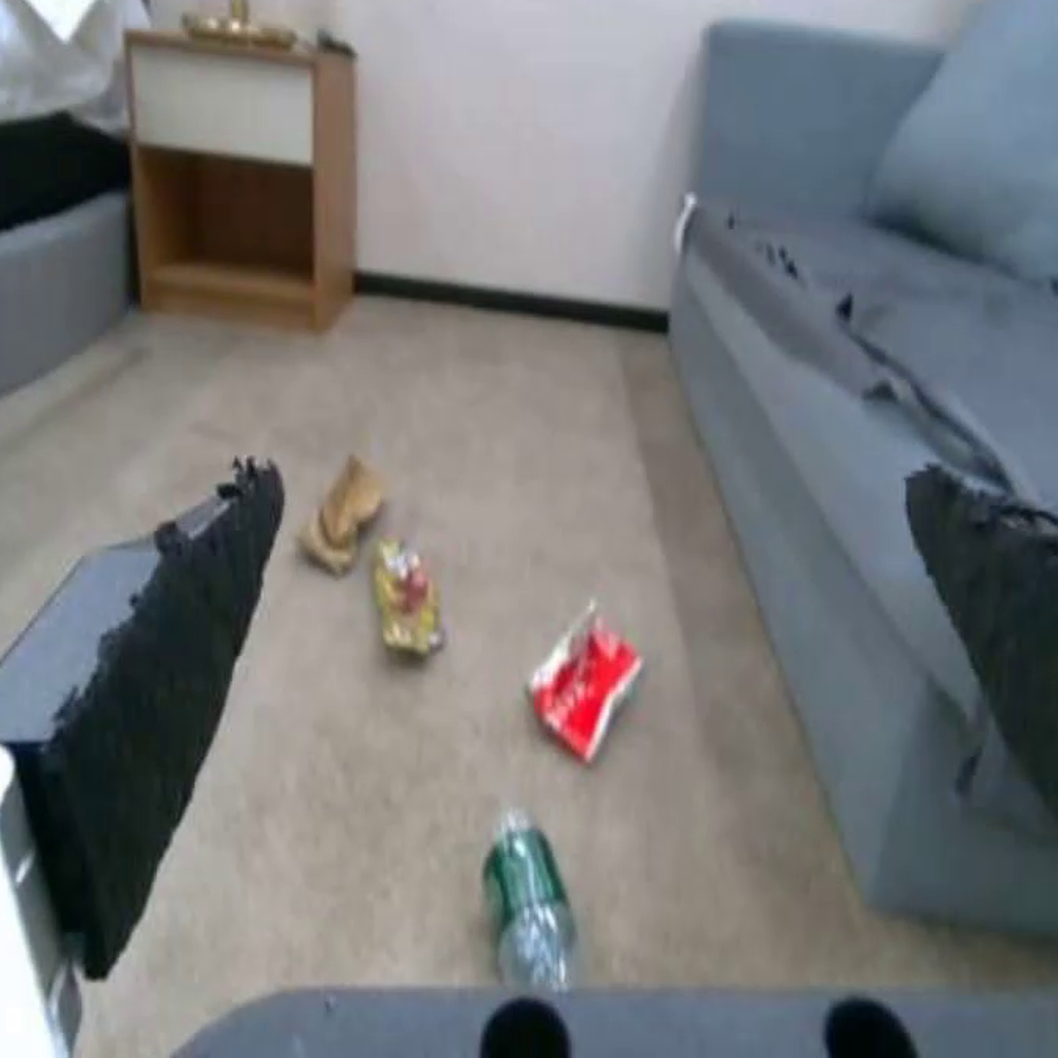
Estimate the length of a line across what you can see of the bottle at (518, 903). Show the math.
True size ≈ 5.9 cm
Endpoints: (488, 908), (567, 896)
Apparent size = √((567 - 488)² + (908 - 896)²) = 80 px
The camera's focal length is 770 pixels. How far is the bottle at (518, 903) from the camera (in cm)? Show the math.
Depth = focal length × true size / apparent size = 770 × 5.9 / 80 = 56.8 cm
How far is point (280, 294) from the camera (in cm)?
169.2
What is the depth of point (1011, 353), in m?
0.778
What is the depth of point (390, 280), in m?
2.007
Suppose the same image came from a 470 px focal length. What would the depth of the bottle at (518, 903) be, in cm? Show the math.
Depth = focal length × true size / apparent size = 470 × 5.9 / 80 = 34.7 cm
